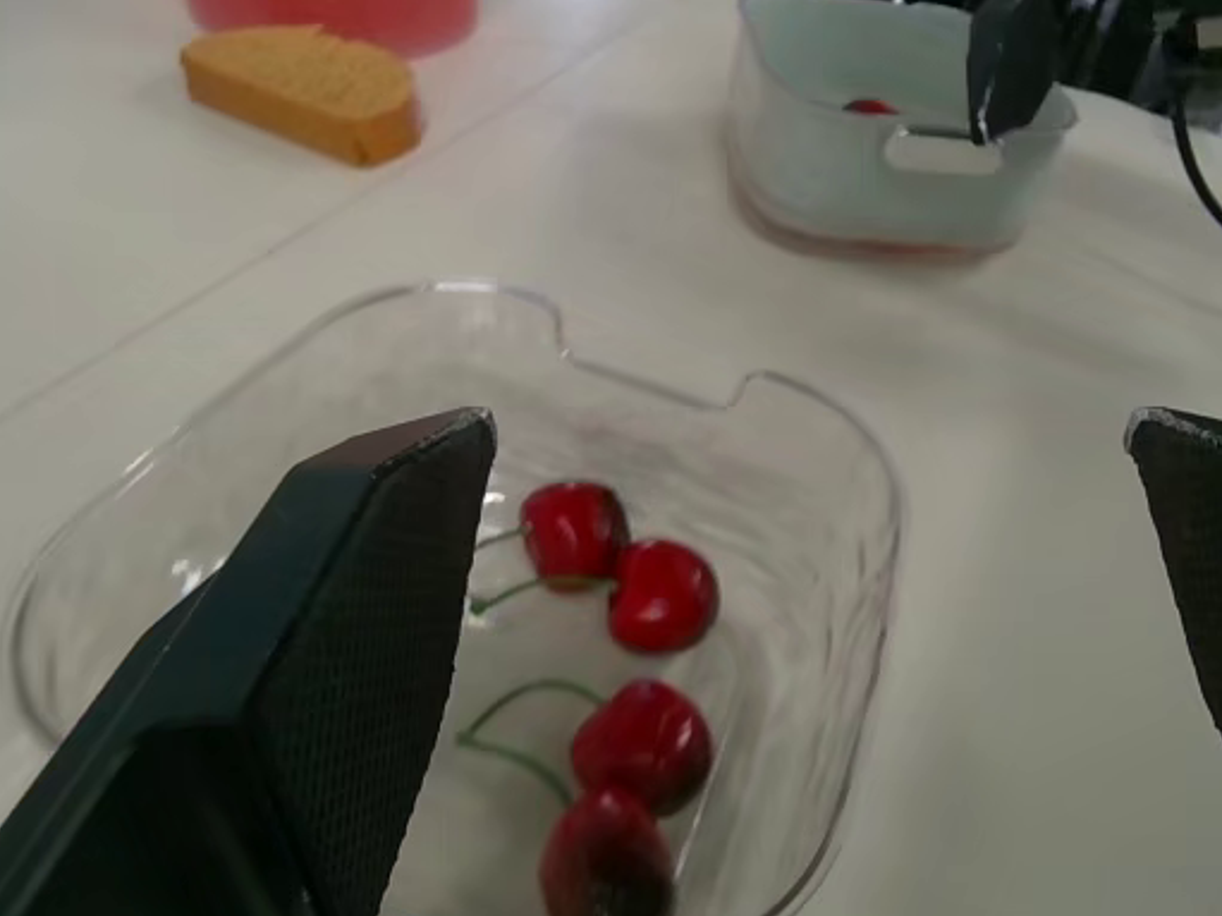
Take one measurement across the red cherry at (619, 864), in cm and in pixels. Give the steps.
True size: about 2.7 cm
Edges: (541, 864), (670, 864)
Apparent size = 670 - 541 = 129 px
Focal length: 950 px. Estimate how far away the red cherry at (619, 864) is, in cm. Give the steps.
Depth = focal length * true size / apparent size = 950 * 2.7 / 129 = 19.9 cm
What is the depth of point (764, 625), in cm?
27.1
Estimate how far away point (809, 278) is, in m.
0.420
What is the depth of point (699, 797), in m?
0.226
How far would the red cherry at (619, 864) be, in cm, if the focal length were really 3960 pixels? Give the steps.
Depth = focal length * true size / apparent size = 3960 * 2.7 / 129 = 82.9 cm
